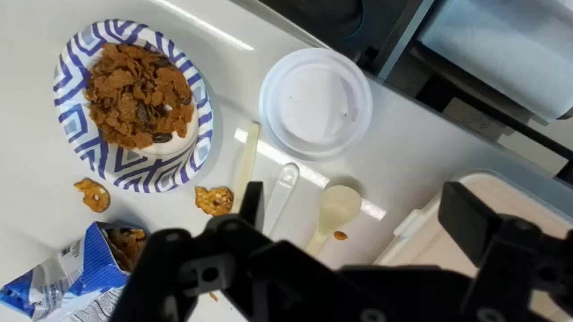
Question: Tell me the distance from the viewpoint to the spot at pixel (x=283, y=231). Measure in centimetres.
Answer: 33.3 centimetres

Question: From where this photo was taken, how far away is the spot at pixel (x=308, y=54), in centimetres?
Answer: 26.5 centimetres

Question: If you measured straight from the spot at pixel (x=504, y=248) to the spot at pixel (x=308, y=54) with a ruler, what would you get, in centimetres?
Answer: 20.9 centimetres

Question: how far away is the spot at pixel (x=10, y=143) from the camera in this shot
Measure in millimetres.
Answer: 370 millimetres

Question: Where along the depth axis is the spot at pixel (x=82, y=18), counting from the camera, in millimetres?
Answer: 302 millimetres

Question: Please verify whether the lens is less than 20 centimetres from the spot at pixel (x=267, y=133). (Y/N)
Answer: N

